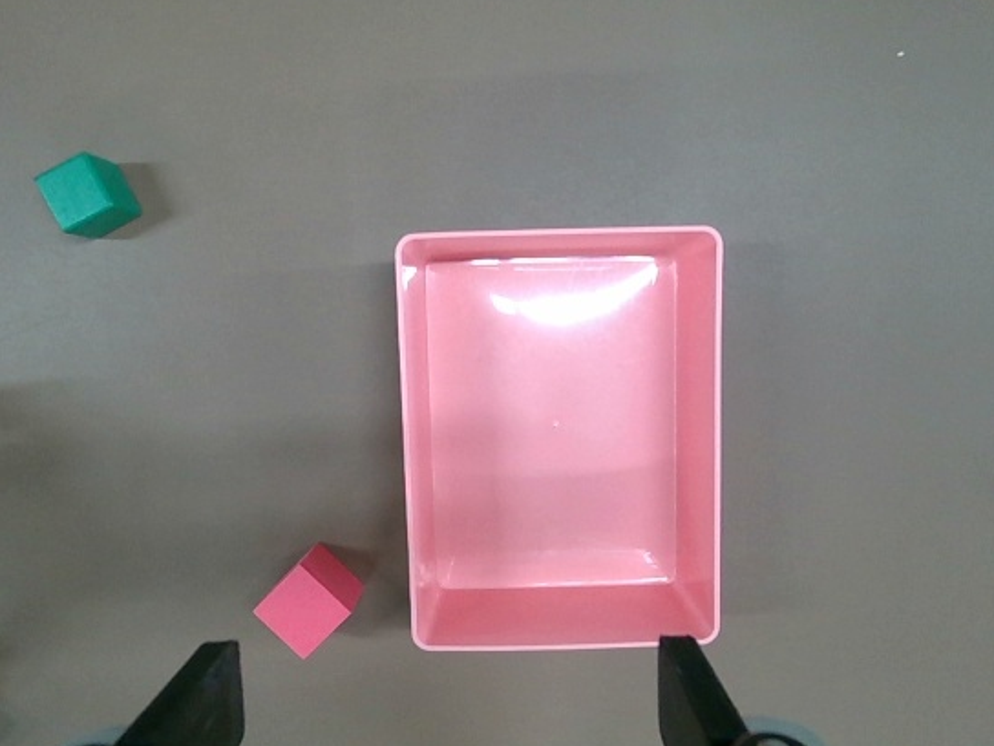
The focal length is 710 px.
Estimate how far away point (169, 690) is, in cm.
12.8
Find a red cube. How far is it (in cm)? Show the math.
Pixel: (307, 598)
Edges: (277, 635), (346, 566)
Apparent size = √((346 − 277)² + (635 − 566)²) = 98 px
Physical size ≈ 8.0 cm
Depth = focal length × physical size ÷ apparent size = 710 × 8.0 ÷ 98 = 58.0 cm
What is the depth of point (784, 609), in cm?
64.3
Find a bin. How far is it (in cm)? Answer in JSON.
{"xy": [412, 425], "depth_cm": 54.7}
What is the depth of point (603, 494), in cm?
63.2
